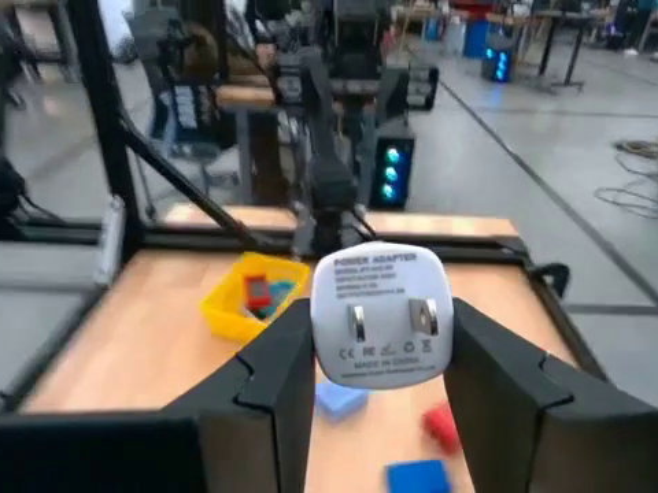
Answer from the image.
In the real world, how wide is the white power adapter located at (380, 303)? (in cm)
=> 3.0 centimetres.
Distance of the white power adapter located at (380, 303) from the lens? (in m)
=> 0.095 metres.
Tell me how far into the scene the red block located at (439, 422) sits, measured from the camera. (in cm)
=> 50.0 centimetres.
